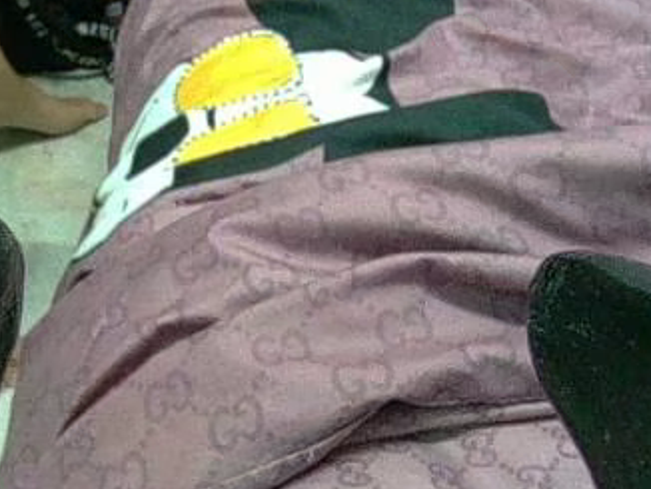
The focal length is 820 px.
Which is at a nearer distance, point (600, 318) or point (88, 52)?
point (600, 318)

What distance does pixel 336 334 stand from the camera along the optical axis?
0.764ft

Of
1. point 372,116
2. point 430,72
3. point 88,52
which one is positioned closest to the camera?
point 372,116

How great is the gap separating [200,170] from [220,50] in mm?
135

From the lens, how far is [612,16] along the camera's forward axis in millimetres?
421

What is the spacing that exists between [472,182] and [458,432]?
0.079m

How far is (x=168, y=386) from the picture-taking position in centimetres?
23.5

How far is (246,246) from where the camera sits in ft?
0.866

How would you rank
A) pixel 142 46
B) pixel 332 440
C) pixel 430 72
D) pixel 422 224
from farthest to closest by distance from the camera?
pixel 142 46, pixel 430 72, pixel 422 224, pixel 332 440

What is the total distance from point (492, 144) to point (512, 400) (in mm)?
85

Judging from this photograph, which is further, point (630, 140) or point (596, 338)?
point (630, 140)

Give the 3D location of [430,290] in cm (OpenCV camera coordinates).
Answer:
(2.9, 1.3, 24.1)

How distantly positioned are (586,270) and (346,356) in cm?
13.9

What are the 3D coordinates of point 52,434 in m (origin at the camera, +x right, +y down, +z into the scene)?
(-0.086, 0.060, 0.250)

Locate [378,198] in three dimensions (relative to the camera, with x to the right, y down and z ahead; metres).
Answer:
(0.016, -0.015, 0.267)

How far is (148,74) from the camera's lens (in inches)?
18.06

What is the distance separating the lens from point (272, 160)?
315 millimetres

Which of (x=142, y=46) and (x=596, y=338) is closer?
(x=596, y=338)

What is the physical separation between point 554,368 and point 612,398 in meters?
0.014

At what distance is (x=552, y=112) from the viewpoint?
351 millimetres

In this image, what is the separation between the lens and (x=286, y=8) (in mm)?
442

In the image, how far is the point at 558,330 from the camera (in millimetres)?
100
